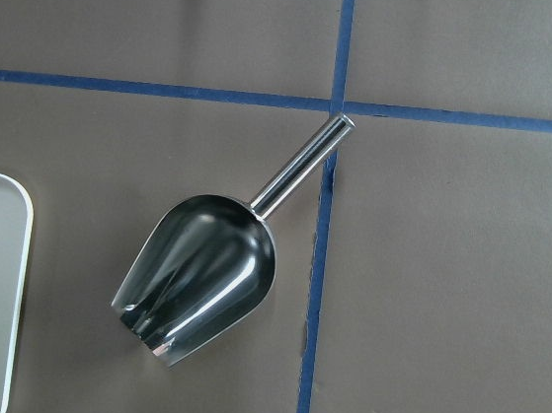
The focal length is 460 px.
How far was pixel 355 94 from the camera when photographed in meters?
0.38

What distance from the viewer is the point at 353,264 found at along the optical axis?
0.38 metres

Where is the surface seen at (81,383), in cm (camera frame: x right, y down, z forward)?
(-16.4, 15.0, 38.2)

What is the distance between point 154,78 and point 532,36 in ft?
1.03

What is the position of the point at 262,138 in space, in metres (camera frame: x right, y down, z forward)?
(-0.012, -0.057, 0.382)

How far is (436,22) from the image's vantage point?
1.246 ft

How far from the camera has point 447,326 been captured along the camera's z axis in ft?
1.22

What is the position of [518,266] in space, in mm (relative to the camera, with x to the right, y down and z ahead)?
(195, 48, 372)

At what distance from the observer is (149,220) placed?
38.4 centimetres

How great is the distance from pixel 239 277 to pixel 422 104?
0.671 ft

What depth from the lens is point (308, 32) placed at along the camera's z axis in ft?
1.26

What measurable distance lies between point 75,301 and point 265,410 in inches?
7.23

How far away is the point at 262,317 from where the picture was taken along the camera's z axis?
0.38 metres

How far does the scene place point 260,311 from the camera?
14.88 inches

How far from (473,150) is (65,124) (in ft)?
1.13

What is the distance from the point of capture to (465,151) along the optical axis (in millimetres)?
376

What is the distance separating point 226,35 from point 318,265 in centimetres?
20.9

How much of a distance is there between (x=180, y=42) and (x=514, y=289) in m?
0.34
